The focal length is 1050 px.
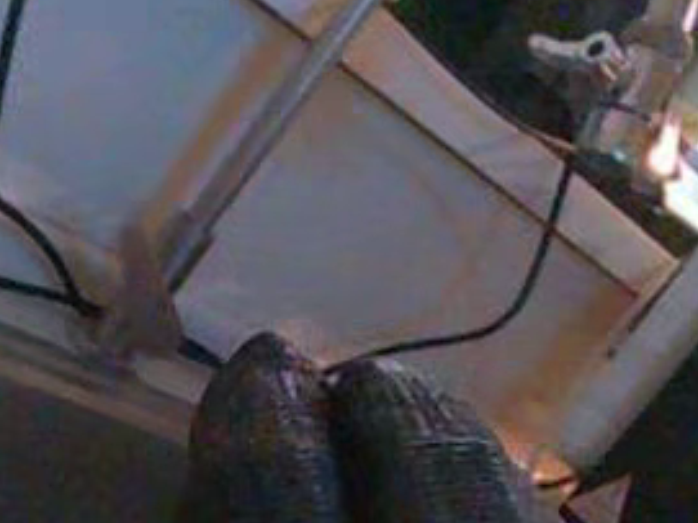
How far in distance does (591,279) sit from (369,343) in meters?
0.156

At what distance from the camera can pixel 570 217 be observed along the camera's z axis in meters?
0.679

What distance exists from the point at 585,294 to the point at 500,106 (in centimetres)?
17.9

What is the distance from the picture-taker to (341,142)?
632 millimetres

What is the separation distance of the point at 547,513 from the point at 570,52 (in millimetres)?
343

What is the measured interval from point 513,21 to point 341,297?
0.670 feet

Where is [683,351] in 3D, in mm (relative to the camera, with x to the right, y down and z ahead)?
(200, 56, 648)

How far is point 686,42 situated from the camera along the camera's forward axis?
398 millimetres

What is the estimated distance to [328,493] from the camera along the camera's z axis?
0.072 m

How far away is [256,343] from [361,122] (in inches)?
21.01

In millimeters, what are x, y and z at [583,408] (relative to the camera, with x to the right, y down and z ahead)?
(148, 95, 674)

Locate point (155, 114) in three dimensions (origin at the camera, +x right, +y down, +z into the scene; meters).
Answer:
(-0.105, -0.078, 0.560)

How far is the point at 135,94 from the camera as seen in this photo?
1.798 feet

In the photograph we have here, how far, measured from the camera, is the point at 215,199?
1.751 feet

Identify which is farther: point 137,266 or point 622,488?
point 622,488

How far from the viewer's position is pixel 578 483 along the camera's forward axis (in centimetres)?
65.9

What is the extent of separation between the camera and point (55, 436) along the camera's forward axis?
1.688 ft

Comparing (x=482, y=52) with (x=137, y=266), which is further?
(x=482, y=52)

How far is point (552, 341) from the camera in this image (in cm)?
74.9

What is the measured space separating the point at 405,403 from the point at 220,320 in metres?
0.582
